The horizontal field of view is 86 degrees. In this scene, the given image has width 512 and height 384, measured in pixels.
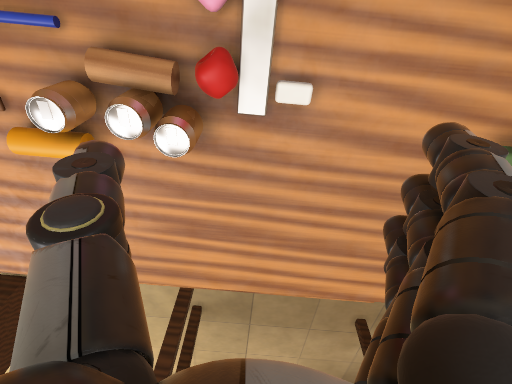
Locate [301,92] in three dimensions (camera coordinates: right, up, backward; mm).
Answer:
(64, 140, -384)

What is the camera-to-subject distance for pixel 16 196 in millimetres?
527

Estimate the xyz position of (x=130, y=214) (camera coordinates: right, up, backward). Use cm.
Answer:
(-24.9, -4.5, -54.2)

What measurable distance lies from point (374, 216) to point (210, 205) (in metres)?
0.32

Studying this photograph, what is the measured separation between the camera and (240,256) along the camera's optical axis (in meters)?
0.60

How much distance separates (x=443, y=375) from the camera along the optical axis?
0.133 feet

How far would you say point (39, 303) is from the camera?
0.227 ft

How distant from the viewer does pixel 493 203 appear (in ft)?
0.24

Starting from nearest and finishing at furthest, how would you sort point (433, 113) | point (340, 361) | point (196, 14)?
point (196, 14), point (433, 113), point (340, 361)

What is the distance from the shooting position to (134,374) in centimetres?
6.1

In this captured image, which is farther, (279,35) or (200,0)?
(279,35)

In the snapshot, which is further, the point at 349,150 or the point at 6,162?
the point at 6,162

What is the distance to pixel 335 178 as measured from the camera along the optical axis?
480 mm

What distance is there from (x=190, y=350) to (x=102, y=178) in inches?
74.05

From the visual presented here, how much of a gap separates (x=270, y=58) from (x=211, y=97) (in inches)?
4.04

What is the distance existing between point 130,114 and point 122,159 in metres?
0.23

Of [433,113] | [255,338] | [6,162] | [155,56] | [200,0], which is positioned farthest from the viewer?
[255,338]

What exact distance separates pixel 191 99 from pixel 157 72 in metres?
0.07

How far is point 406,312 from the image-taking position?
82 millimetres

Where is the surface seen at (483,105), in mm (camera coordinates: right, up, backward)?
(335, 127, -403)

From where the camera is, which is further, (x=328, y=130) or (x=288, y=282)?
(x=288, y=282)

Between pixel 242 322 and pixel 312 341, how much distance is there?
1.957 feet

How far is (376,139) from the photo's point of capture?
437 mm
